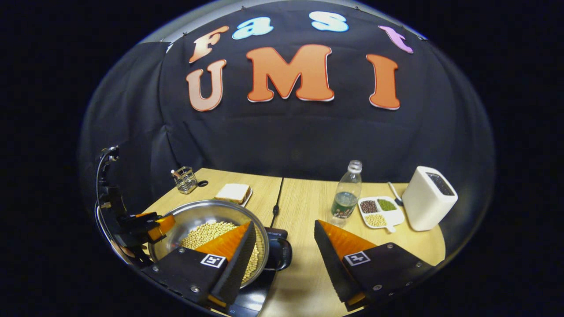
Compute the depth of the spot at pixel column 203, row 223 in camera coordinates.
about 27.3 cm
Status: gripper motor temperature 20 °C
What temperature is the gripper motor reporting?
20 °C
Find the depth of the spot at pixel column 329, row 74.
about 43.7 cm
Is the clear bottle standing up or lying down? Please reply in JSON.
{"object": "clear bottle", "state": "upright"}
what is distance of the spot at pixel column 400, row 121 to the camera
about 44.2 cm
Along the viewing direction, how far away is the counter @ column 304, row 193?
about 52.2 cm
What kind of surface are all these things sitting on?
They are on a light wood-coloured tabletop.
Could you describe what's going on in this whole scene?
Two dark gripper fingers with orange tips reach over a light wooden table holding a metal bowl of yellowish beans or grains, a clear bottle, a divided white dish with small portions of food, and a white container. A dark cloth hangs behind the table, with large colourful letters spelling "Fast UMI" on it.
